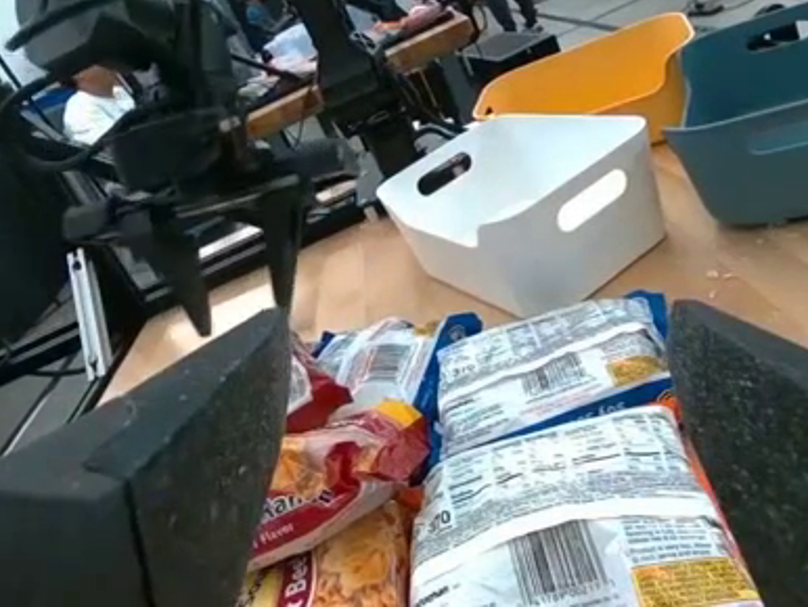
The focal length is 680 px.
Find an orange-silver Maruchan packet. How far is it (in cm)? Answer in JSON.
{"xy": [352, 574], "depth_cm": 26.1}
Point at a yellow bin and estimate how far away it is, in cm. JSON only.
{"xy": [616, 76], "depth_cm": 67.8}
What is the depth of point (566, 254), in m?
0.43
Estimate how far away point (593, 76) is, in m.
0.68
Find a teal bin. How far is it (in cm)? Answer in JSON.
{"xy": [802, 137], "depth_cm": 37.5}
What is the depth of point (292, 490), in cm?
27.1
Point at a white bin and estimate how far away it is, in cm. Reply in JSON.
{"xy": [524, 208], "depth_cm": 40.5}
